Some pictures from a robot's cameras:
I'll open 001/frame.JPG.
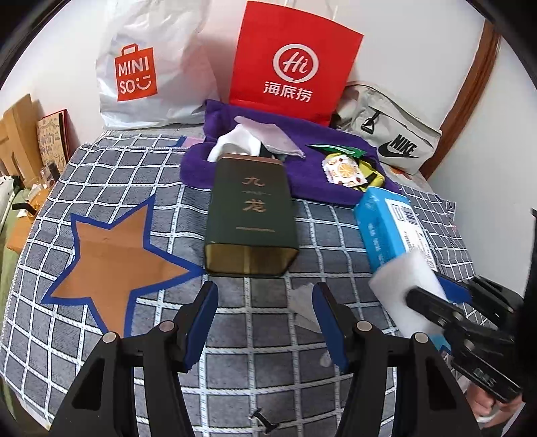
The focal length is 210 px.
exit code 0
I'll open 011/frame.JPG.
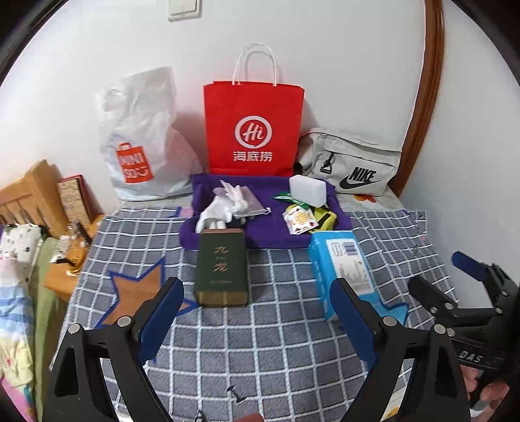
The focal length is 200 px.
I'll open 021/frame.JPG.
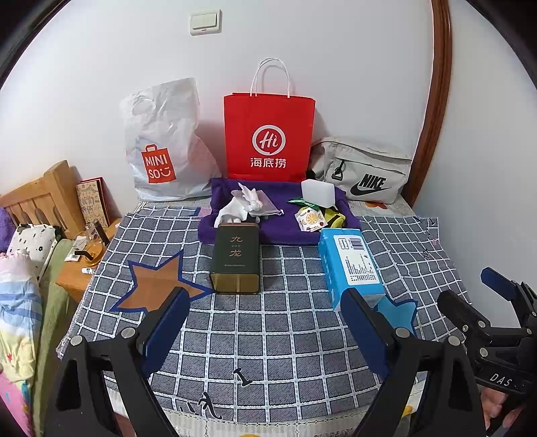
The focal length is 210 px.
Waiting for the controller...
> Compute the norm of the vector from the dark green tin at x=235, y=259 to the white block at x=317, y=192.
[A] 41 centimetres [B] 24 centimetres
B
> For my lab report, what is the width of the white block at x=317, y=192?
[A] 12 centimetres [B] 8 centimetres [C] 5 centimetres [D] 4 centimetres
C
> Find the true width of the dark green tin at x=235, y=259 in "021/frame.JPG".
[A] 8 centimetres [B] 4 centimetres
A
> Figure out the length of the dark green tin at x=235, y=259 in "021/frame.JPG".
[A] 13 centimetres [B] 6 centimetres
A
